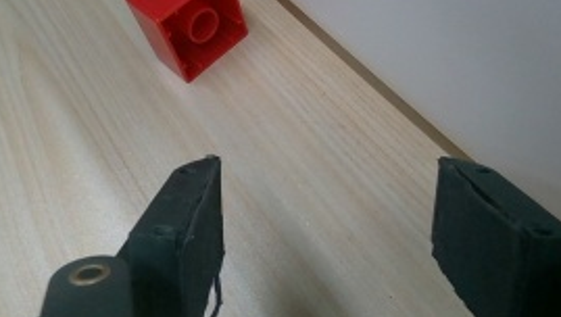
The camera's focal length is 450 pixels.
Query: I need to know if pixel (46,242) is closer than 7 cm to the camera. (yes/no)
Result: No.
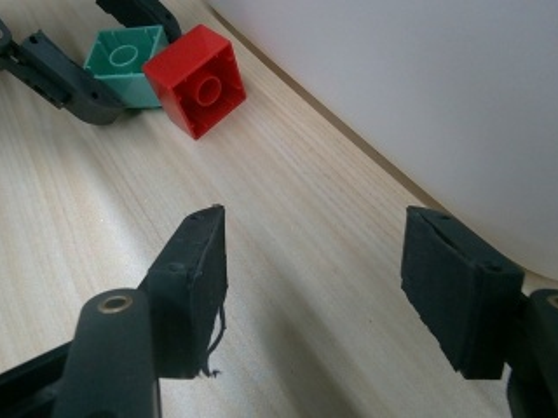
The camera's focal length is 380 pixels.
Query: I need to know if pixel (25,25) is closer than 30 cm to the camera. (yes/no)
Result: Yes.
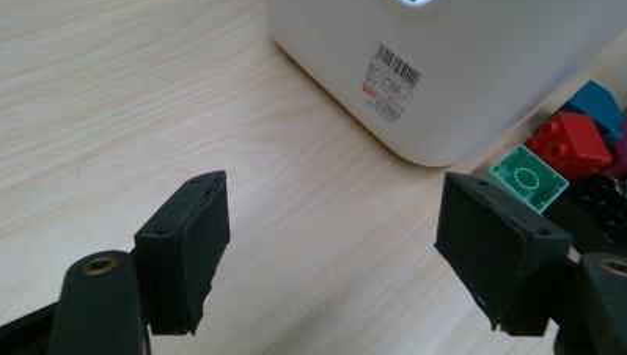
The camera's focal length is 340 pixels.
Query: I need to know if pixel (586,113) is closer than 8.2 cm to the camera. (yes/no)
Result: No.
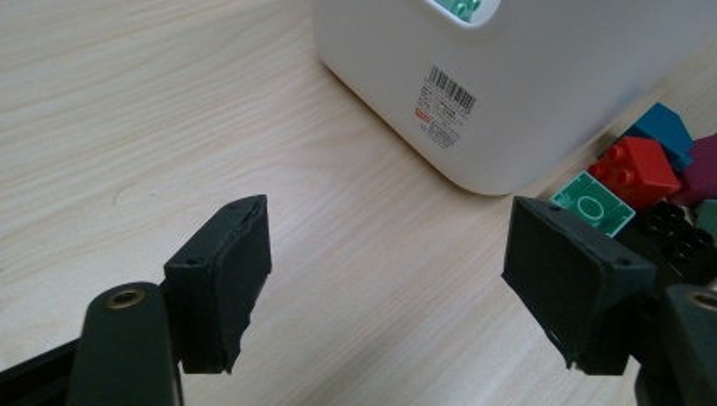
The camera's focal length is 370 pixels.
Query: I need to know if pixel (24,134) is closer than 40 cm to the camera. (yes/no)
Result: Yes.
